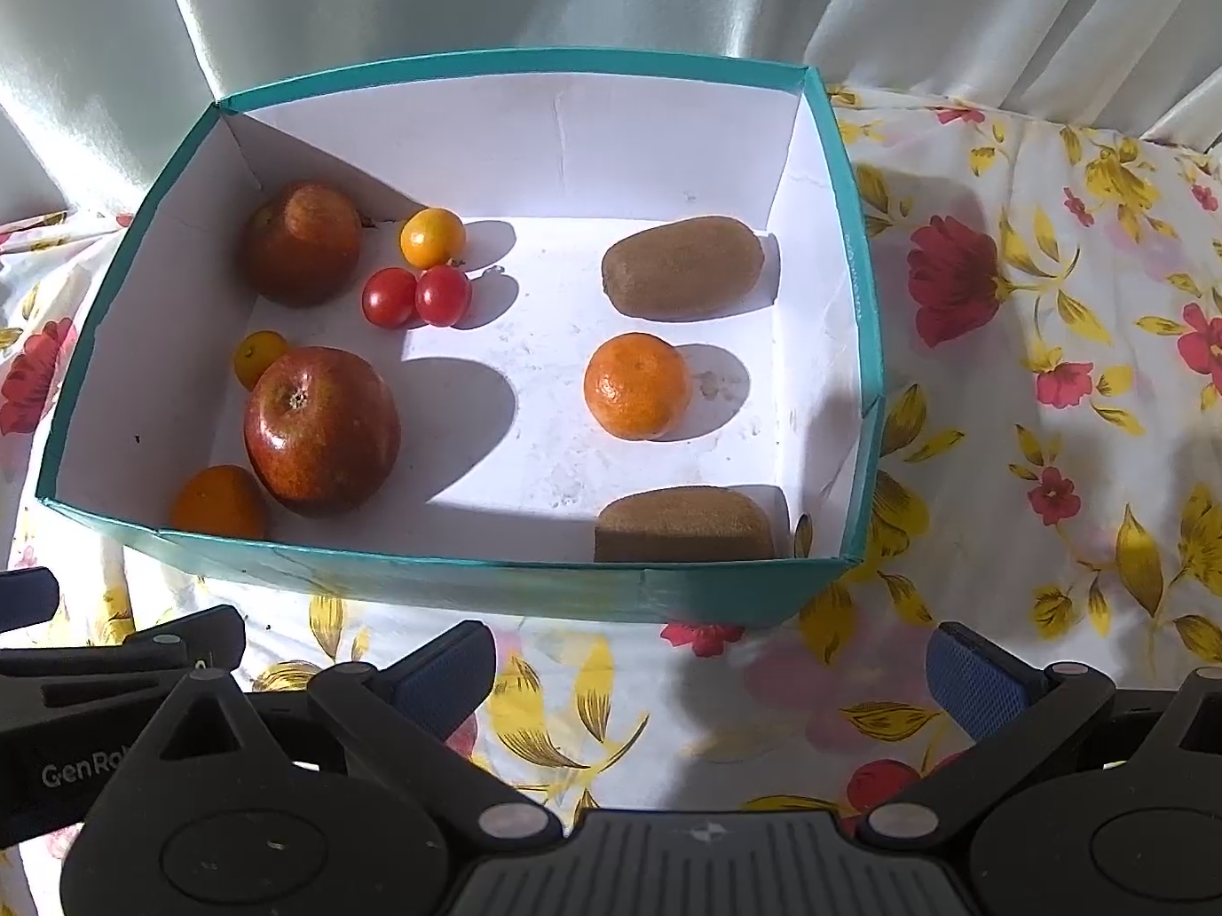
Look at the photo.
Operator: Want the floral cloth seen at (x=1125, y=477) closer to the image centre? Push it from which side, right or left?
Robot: Right.
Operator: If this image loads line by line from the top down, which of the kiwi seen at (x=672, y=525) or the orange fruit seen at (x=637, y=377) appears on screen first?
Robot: The orange fruit.
